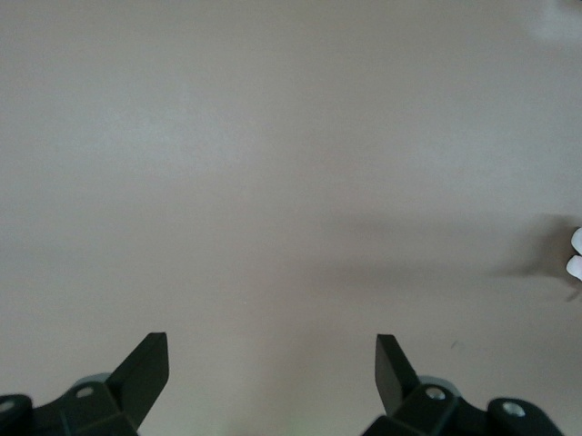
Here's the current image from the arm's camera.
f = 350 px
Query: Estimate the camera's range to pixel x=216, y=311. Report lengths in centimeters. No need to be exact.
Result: The camera is 66 centimeters from pixel x=216, y=311.
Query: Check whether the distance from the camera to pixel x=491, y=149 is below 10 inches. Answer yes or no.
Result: No.
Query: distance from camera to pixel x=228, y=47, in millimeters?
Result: It's roughly 599 millimeters from the lens.
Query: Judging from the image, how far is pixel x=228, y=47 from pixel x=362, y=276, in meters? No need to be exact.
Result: It's about 0.47 meters.
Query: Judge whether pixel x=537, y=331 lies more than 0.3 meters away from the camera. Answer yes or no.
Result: Yes.
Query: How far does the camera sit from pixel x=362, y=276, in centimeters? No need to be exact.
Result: About 66 centimeters from the camera.
